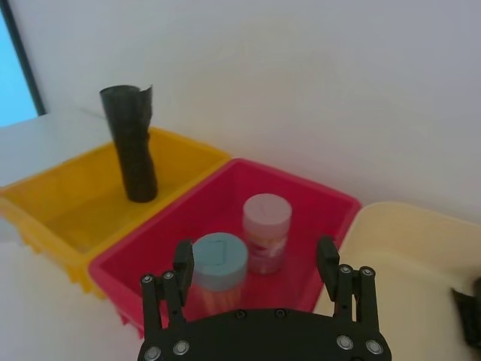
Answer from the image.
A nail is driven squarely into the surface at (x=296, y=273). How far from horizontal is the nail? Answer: About 88 deg
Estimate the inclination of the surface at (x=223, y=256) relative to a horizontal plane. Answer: About 1 deg
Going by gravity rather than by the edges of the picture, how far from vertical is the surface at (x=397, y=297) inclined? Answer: About 88 deg
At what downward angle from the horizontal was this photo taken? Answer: About 35 deg
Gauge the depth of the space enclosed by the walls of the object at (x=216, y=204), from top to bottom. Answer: About 70 millimeters
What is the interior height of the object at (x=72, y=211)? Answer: About 67 millimeters
